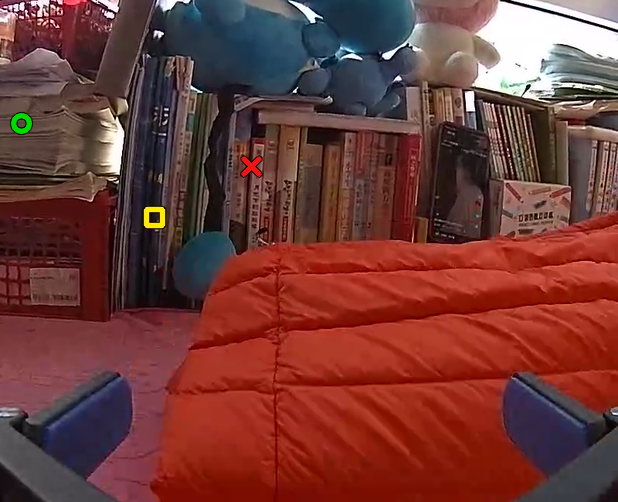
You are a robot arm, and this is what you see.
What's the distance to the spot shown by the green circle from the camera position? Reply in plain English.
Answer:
51.0 centimeters, roughly.
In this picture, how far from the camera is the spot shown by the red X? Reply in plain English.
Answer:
Somewhere near 66.0 centimeters.
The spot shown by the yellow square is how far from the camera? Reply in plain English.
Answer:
That's 61.3 centimeters.
